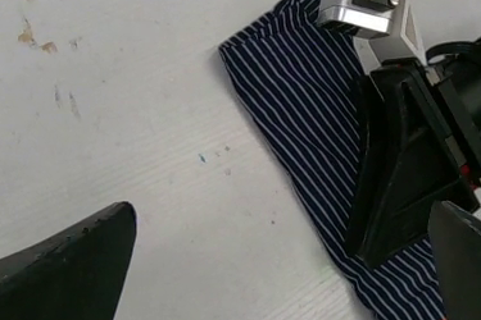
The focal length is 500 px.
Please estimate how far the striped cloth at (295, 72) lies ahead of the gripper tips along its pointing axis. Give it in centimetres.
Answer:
19.4 cm
